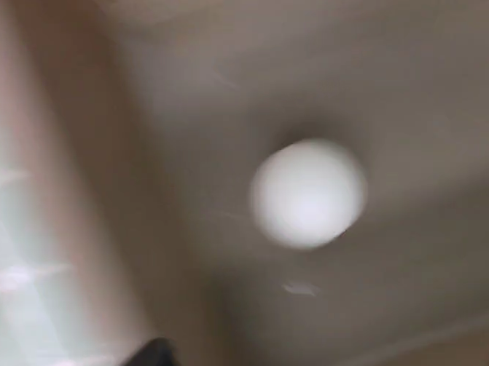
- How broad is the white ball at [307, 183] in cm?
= 4.9
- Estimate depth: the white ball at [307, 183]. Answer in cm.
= 25.7
